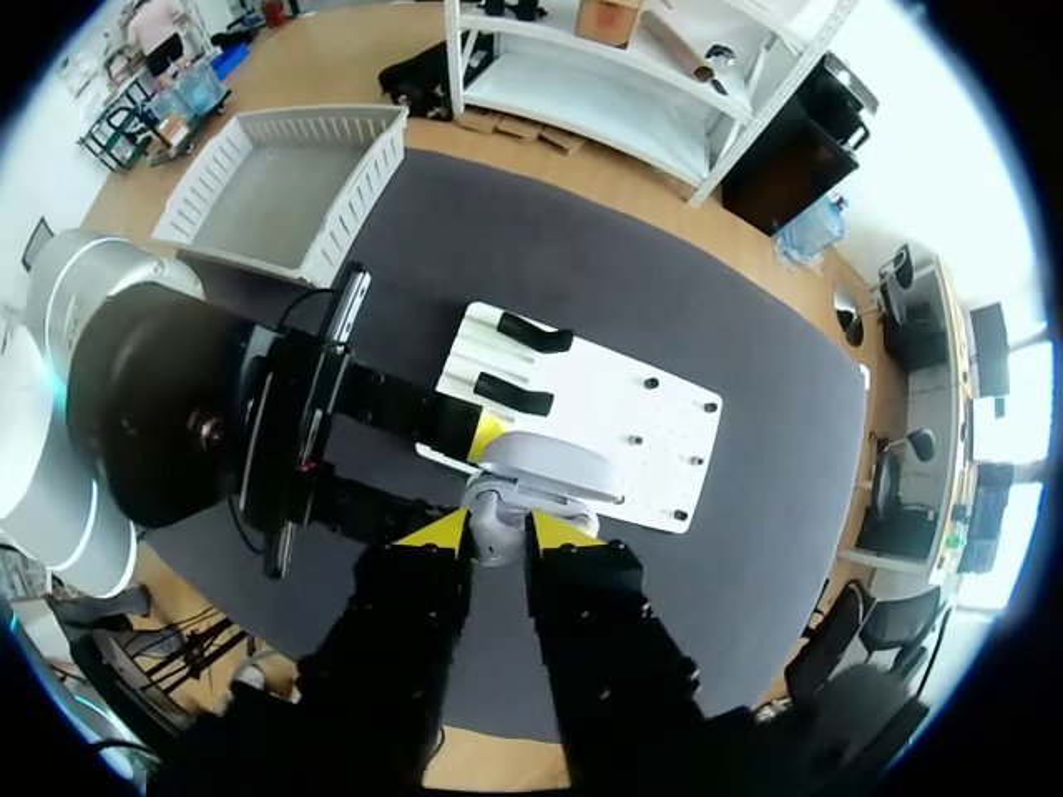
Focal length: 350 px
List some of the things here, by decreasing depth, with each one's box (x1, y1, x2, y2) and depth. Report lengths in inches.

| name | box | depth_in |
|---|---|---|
| cardboard box | [540, 126, 586, 154] | 47.5 |
| cardboard box | [495, 116, 541, 143] | 47.2 |
| cardboard box | [455, 111, 502, 134] | 47.1 |
| white metal shelf | [465, 51, 709, 186] | 44.7 |
| white plastic basket | [153, 106, 407, 287] | 13.5 |
| white board | [437, 302, 723, 533] | 13.1 |

